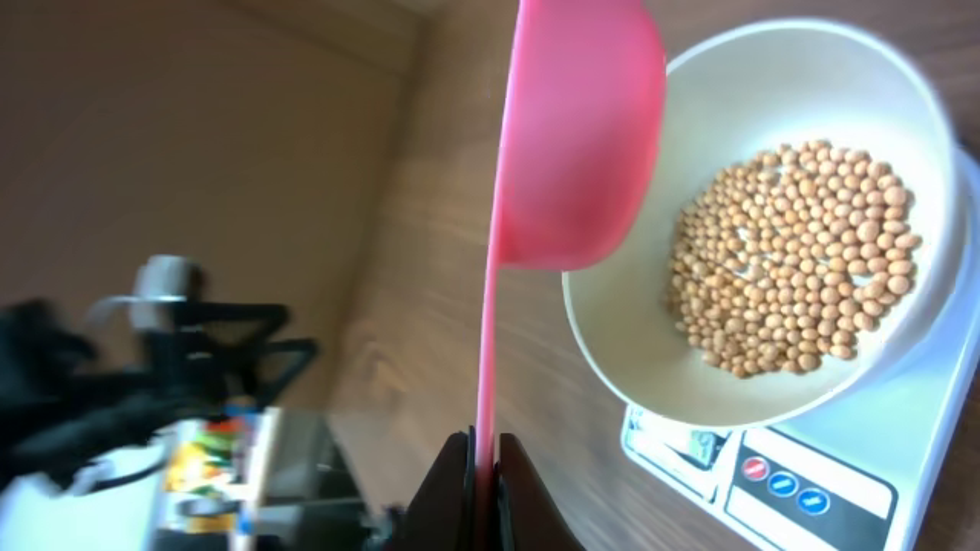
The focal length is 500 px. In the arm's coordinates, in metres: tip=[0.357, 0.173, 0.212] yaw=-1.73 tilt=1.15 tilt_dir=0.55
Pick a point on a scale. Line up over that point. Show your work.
Scale: at (858, 461)
Spot straight below the gripper: (894, 454)
Error right in the picture: about -0.014 m
Error up in the picture: about -0.003 m
Picture right, in the arm's axes = (cos(yaw), sin(yaw)) = (cos(-1.73), sin(-1.73)) = (-0.159, -0.987)
Picture up, in the arm's axes = (-sin(yaw), cos(yaw)) = (0.987, -0.159)
Move = error right * picture right + error up * picture up = -0.014 * (-0.159, -0.987) + (-0.003) * (0.987, -0.159) = (-0.001, 0.014) m
New position = tip + move = (0.357, 0.173) + (-0.001, 0.014) = (0.356, 0.187) m
Distance to move = sqrt((-0.001)^2 + 0.014^2) = 0.014 m
Lined up already (within 0.02 m)? 0.014 < 0.02, so yes
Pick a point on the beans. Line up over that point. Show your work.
Beans: at (789, 260)
Spot straight below the gripper: (894, 454)
Error right in the picture: about -0.012 m
Error up in the picture: about 0.084 m
Picture right, in the arm's axes = (cos(yaw), sin(yaw)) = (cos(-1.73), sin(-1.73)) = (-0.159, -0.987)
Picture up, in the arm's axes = (-sin(yaw), cos(yaw)) = (0.987, -0.159)
Move = error right * picture right + error up * picture up = -0.012 * (-0.159, -0.987) + 0.084 * (0.987, -0.159) = (0.085, -0.002) m
New position = tip + move = (0.357, 0.173) + (0.085, -0.002) = (0.442, 0.171) m
Distance to move = sqrt(0.085^2 + (-0.002)^2) = 0.085 m
Lined up already (within 0.02 m)? 0.085 >= 0.02, so no
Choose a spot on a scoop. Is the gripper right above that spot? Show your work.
Scoop: at (574, 140)
Spot straight below the gripper: (894, 454)
Error right in the picture: about 0.018 m (measured in the arm's xy plane; from this camera angle, the point appears left of the landing spot)
Error up in the picture: about 0.066 m
Picture right, in the arm's axes = (cos(yaw), sin(yaw)) = (cos(-1.73), sin(-1.73)) = (-0.159, -0.987)
Picture up, in the arm's axes = (-sin(yaw), cos(yaw)) = (0.987, -0.159)
Move = error right * picture right + error up * picture up = 0.018 * (-0.159, -0.987) + 0.066 * (0.987, -0.159) = (0.062, -0.028) m
New position = tip + move = (0.357, 0.173) + (0.062, -0.028) = (0.419, 0.145) m
Distance to move = sqrt(0.062^2 + (-0.028)^2) = 0.068 m
Lined up (within 0.02 m)? 0.068 >= 0.02, so no
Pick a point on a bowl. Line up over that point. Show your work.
Bowl: at (919, 92)
Spot straight below the gripper: (894, 454)
Error right in the picture: about 0.056 m
Error up in the picture: about 0.103 m
Picture right, in the arm's axes = (cos(yaw), sin(yaw)) = (cos(-1.73), sin(-1.73)) = (-0.159, -0.987)
Picture up, in the arm's axes = (-sin(yaw), cos(yaw)) = (0.987, -0.159)
Move = error right * picture right + error up * picture up = 0.056 * (-0.159, -0.987) + 0.103 * (0.987, -0.159) = (0.093, -0.072) m
New position = tip + move = (0.357, 0.173) + (0.093, -0.072) = (0.450, 0.101) m
Distance to move = sqrt(0.093^2 + (-0.072)^2) = 0.118 m
Lined up already (within 0.02 m)? 0.118 >= 0.02, so no
